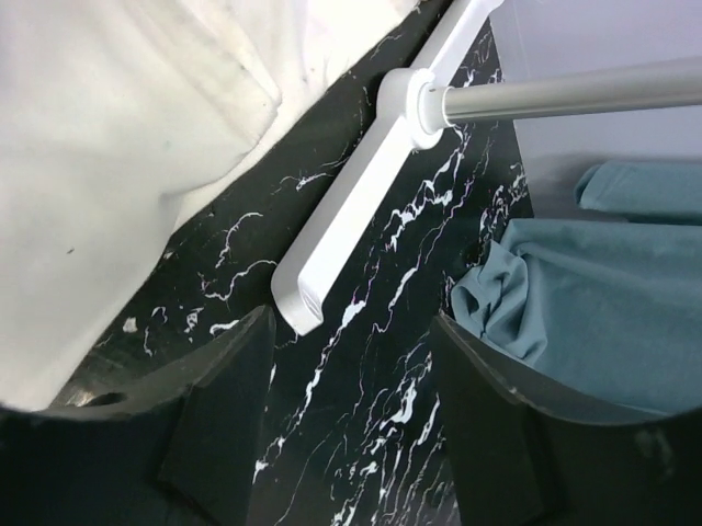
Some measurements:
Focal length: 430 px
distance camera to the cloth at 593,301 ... 18.5 inches
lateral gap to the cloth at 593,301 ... right 10.4 inches
